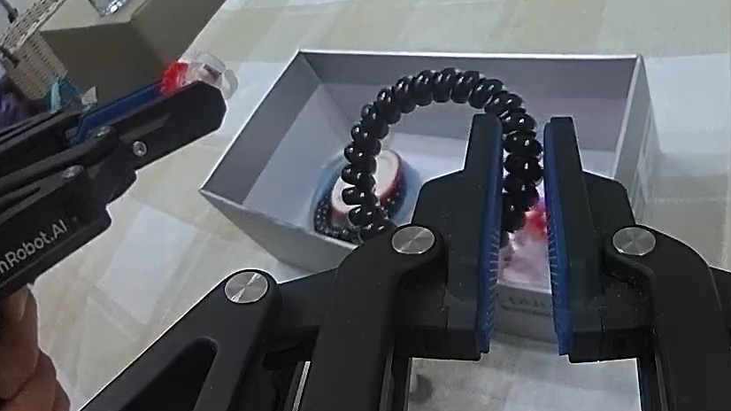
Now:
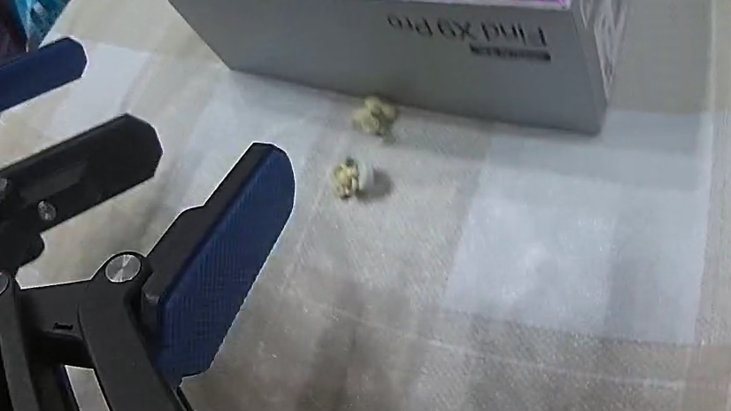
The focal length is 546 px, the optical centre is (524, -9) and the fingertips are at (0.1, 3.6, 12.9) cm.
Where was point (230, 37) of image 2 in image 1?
[274, 241]
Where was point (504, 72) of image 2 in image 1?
[529, 317]
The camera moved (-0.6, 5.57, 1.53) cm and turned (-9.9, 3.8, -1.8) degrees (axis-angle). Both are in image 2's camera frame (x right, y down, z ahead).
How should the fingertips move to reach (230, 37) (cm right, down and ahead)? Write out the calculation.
Match in image 1: (274, 241)
Lens distortion: too large to triangulate
Estimated depth: about 20.4 cm
Right of the camera: about -12.3 cm
Down from the camera: about 1.9 cm
From the fingertips = (right, down, depth) - fingertips = (-12.3, 1.9, 20.4) - (0.1, 3.6, 12.9) = (-12.4, -1.7, 7.5) cm
Would the fingertips close on that exact spot? no
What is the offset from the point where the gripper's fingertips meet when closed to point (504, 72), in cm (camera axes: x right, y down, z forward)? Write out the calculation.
Match in image 1: (529, 317)
Lens distortion: too large to triangulate
Estimated depth: about 15.9 cm
Right of the camera = (x - centre x) * depth / focal length = (504 - 524) * 15.9 / 546 = -0.6 cm
Down from the camera = (y - centre y) * depth / focal length = (72 - (-9)) * 15.9 / 546 = 2.4 cm
From the fingertips = (right, down, depth) - fingertips = (-0.6, 2.4, 15.9) - (0.1, 3.6, 12.9) = (-0.7, -1.2, 3.0) cm
Would the fingertips close on that exact spot? no
